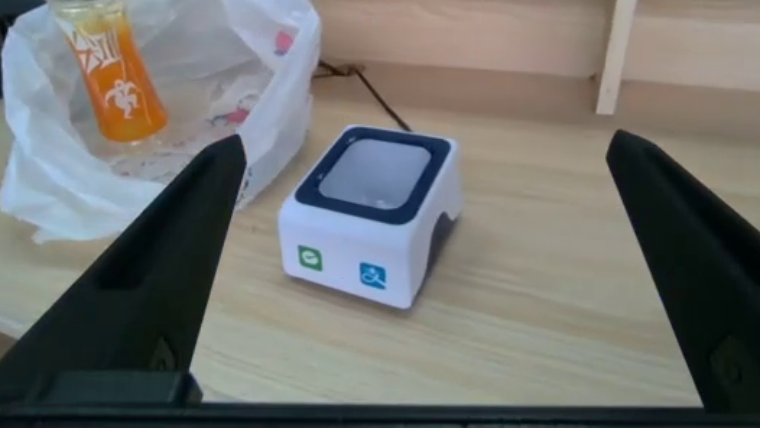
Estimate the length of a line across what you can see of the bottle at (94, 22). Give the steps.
Physical span ≈ 5.8 cm
Endpoints: (65, 35), (124, 10)
Span in the image = √((124 - 65)² + (35 - 10)²) = 64 px
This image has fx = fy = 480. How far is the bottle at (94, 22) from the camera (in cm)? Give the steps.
Depth = focal length × physical span / span in the image = 480 × 5.8 / 64 = 43.5 cm
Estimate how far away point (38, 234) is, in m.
0.361
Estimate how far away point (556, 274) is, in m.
0.329
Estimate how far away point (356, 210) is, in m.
0.304
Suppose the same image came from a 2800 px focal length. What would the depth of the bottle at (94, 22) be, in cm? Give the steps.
Depth = focal length × physical span / span in the image = 2800 × 5.8 / 64 = 253.8 cm
